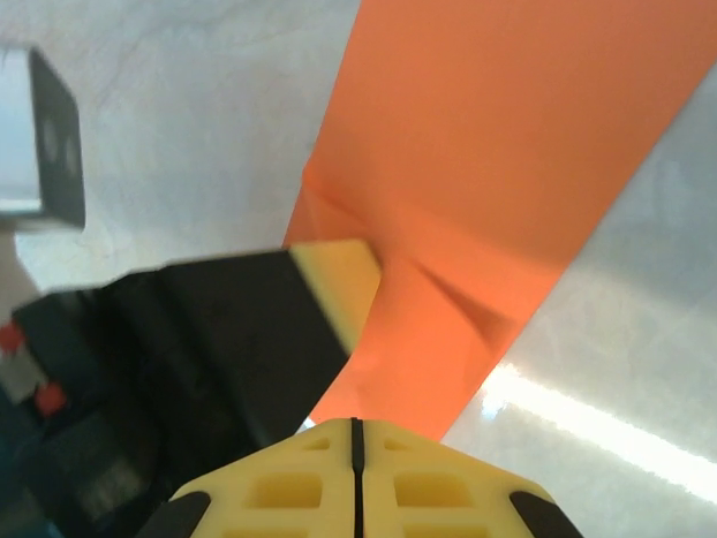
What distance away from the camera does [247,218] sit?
0.647ft

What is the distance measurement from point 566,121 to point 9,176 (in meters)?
0.137

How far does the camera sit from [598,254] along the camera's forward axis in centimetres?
11.7

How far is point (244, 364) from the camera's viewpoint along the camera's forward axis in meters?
0.115

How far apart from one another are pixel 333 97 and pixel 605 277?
0.337 ft

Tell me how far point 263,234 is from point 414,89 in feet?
0.292

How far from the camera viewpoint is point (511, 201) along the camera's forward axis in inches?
5.04

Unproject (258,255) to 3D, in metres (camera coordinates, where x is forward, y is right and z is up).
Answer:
(0.121, -0.027, 0.004)

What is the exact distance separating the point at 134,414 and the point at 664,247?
130 millimetres

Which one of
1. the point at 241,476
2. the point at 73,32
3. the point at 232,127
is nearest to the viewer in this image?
the point at 241,476

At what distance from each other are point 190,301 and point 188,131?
12.7cm

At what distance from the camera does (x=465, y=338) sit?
0.478ft

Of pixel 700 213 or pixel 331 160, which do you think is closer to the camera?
pixel 700 213

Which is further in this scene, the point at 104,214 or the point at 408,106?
the point at 104,214

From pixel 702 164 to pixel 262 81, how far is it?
0.473ft

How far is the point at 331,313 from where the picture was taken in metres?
0.127

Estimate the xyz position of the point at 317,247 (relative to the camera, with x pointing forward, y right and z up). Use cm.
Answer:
(13.2, -1.2, 0.6)

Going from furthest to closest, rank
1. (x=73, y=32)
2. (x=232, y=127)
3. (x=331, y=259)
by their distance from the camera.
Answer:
1. (x=73, y=32)
2. (x=232, y=127)
3. (x=331, y=259)

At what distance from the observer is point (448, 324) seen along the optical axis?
0.148 m

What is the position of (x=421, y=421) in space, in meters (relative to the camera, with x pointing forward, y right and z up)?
(0.164, 0.023, -0.055)

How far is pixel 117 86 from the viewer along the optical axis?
0.780 ft

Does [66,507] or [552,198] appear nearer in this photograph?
[66,507]

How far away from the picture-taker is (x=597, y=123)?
111 millimetres
